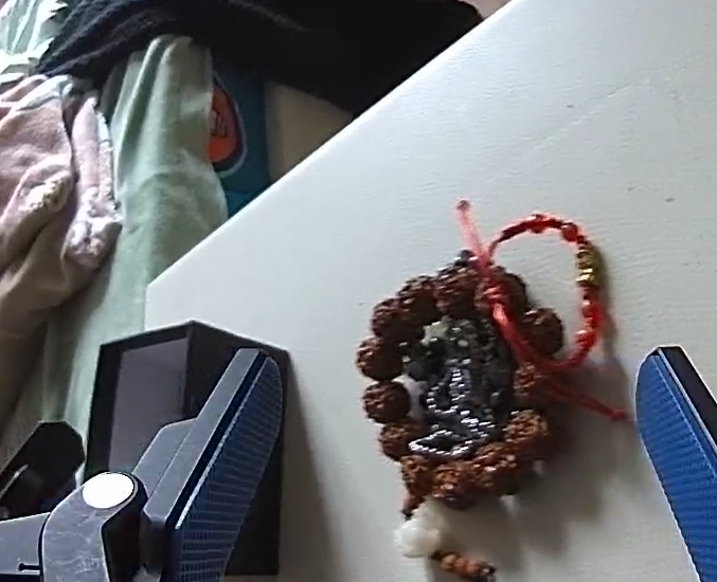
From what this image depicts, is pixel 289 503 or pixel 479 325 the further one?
pixel 289 503

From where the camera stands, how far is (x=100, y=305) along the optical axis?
0.526 meters

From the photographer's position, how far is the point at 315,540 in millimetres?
280

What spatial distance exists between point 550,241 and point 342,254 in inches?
4.48

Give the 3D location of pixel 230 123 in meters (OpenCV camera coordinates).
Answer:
(-0.144, -0.179, 0.692)

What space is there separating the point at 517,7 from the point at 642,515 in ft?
0.739

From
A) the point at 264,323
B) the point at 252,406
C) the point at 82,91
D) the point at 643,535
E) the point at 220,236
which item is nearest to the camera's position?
the point at 252,406

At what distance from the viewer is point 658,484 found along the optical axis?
0.595 ft

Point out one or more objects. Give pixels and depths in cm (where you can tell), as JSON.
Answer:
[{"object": "brown bead bracelet", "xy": [414, 312]}, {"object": "red cord bracelet", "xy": [568, 291]}, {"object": "box", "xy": [142, 396], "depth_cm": 35.4}]

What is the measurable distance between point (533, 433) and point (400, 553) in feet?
0.277

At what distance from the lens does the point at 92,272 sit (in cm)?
54.5

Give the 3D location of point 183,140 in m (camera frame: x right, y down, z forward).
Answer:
(-0.170, -0.139, 0.599)

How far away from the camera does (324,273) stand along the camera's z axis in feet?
1.062

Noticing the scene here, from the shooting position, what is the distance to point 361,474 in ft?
0.889

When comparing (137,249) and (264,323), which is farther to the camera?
(137,249)

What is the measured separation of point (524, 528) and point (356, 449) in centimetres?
8.9

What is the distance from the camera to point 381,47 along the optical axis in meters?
0.839

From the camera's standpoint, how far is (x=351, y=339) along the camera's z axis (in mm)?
297
